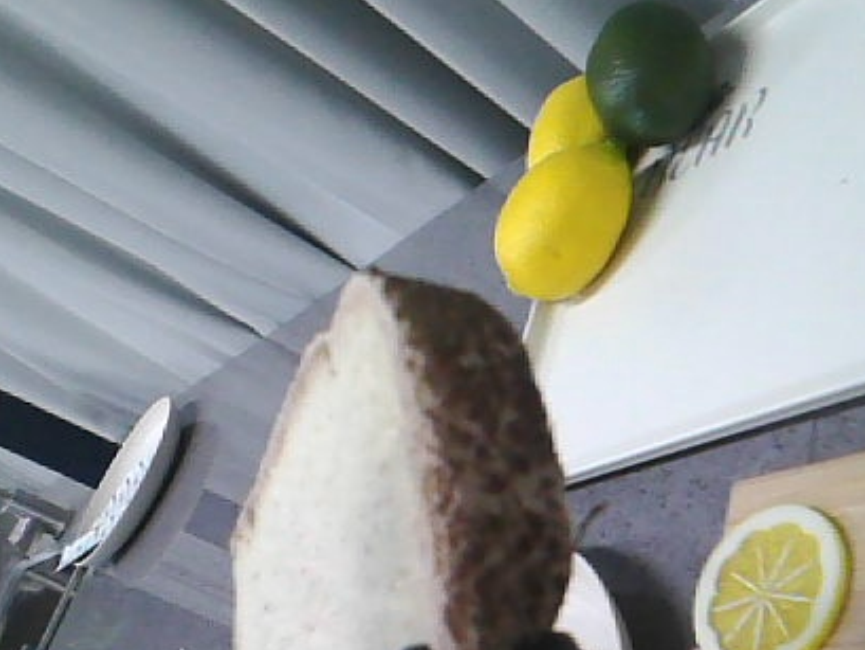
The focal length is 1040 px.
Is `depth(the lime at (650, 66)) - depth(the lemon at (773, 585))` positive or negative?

positive

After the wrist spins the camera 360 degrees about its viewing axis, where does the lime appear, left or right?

right

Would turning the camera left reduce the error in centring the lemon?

no

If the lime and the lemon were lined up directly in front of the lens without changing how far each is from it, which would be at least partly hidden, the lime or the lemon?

the lime

